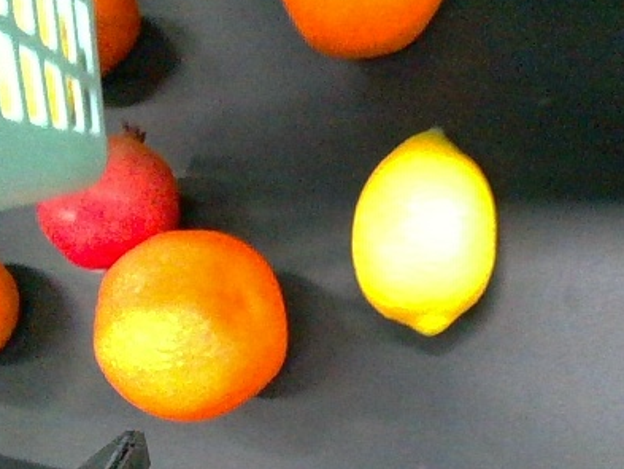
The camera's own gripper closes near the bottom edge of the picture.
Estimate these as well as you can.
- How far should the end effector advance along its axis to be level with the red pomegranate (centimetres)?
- 23.7 cm
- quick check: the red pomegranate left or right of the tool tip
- left
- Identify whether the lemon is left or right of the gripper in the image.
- right
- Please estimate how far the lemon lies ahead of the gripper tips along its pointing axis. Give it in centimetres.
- 17.6 cm
